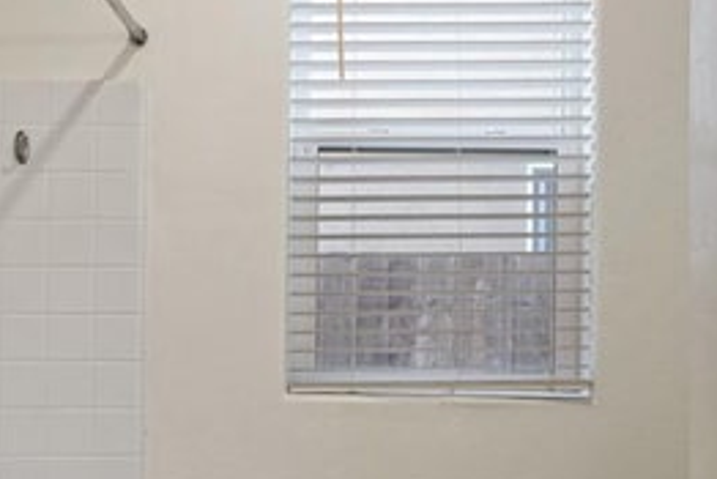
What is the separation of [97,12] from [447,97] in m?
0.83

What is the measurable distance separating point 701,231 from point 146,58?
1.49 m

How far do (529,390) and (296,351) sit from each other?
0.56m

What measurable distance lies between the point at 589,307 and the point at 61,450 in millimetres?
1273

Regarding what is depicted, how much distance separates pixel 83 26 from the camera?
2.18 metres

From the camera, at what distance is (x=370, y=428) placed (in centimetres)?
203

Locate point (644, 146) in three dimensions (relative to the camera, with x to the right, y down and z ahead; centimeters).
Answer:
(67, -21, 206)

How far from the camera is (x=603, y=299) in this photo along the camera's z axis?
2.03 meters

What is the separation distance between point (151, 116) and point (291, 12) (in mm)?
406

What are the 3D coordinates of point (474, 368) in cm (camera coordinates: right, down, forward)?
(28, 31, 205)

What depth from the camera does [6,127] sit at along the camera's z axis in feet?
7.06

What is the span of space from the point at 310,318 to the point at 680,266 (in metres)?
0.88

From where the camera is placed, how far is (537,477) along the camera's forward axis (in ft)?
6.51

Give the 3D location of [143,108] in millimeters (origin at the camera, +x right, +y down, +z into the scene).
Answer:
(-487, -291, 2138)

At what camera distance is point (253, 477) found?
79.9 inches

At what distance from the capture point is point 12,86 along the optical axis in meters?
2.17

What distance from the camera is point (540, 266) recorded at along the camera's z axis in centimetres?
208

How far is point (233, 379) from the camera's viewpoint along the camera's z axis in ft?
6.76
